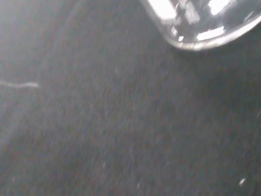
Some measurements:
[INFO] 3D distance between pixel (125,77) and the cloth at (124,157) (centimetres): 5.4
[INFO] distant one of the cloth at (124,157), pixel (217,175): cloth at (124,157)
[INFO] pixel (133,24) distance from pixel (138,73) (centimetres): 5.0
